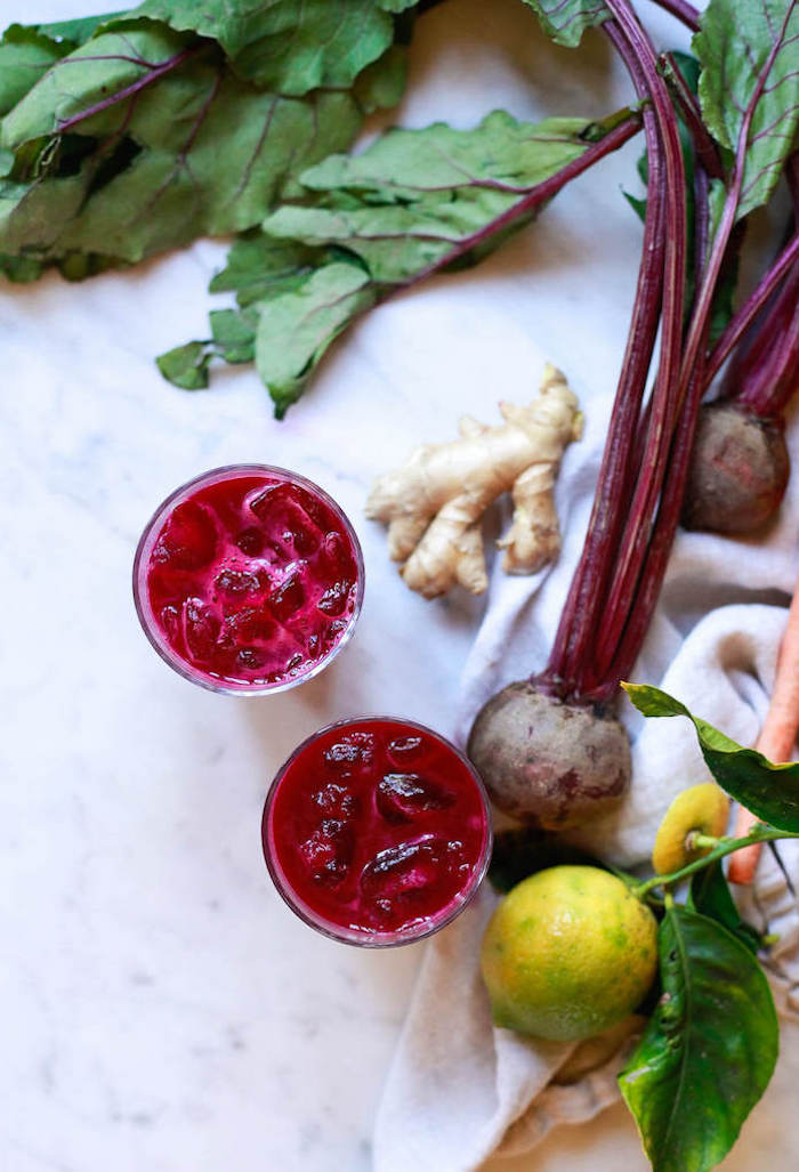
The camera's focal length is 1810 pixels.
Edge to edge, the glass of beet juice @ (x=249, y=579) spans 8 cm.
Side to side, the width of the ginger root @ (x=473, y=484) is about 6 cm.
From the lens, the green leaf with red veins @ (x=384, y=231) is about 68 cm away.
